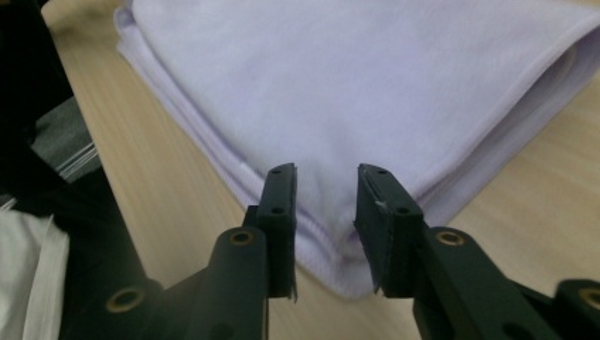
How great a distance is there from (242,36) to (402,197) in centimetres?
22.0

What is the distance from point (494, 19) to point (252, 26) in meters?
0.175

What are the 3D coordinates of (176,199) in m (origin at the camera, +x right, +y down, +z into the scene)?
(-0.079, 0.019, 0.197)

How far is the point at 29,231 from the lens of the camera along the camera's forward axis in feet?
0.907

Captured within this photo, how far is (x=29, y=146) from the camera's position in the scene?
446 millimetres

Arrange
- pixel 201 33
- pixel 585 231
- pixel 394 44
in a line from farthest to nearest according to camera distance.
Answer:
1. pixel 201 33
2. pixel 394 44
3. pixel 585 231

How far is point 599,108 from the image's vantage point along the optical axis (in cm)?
15.8

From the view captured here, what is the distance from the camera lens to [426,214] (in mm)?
138

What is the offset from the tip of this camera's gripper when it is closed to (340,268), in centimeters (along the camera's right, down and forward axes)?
(0.8, 3.5, 1.6)

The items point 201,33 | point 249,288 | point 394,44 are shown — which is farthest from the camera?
point 201,33

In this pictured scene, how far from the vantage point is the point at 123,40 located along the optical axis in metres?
0.318

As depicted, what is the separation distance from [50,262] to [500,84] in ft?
1.170

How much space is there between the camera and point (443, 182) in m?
0.141

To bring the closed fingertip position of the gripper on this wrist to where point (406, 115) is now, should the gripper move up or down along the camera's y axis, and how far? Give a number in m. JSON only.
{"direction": "up", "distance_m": 0.037}

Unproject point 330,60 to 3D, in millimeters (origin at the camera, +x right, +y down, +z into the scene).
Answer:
(21, -76, 212)

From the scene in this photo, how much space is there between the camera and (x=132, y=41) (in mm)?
309

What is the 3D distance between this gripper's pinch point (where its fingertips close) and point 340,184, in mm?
37

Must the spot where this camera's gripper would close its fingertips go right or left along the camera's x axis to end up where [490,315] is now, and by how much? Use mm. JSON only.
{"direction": "right", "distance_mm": 21}

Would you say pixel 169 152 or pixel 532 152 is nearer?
pixel 532 152

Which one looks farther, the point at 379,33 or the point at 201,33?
the point at 201,33

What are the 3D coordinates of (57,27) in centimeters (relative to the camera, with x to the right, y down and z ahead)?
(-31.8, -18.6, 40.1)

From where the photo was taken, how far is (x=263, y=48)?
0.237m

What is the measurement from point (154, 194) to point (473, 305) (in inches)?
7.79

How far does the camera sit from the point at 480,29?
0.181 m

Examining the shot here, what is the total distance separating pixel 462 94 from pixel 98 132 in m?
0.271

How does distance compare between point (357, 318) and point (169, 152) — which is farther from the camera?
point (169, 152)

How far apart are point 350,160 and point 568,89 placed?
122mm
